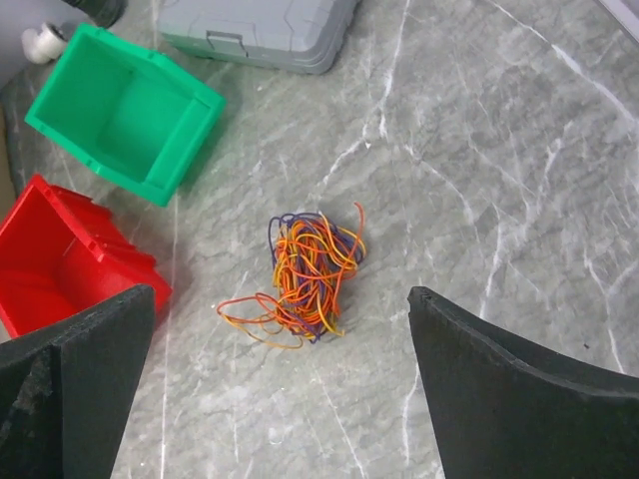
the grey case at (277,34) axial distance ahead of gripper:
300 millimeters
the red bin at (59,261) left/right of gripper:
Left
distance, fingertips to the green bin at (124,109):
434 millimeters
